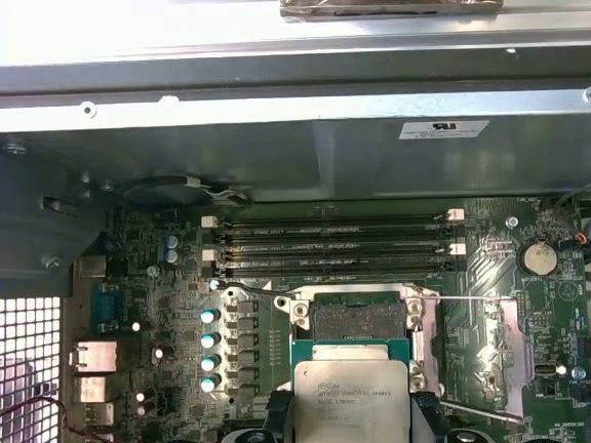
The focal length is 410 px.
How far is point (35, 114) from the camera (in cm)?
11.2
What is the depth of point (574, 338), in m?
0.249
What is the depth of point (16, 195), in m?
0.156
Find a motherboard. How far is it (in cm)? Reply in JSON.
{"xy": [218, 301], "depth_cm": 25.5}
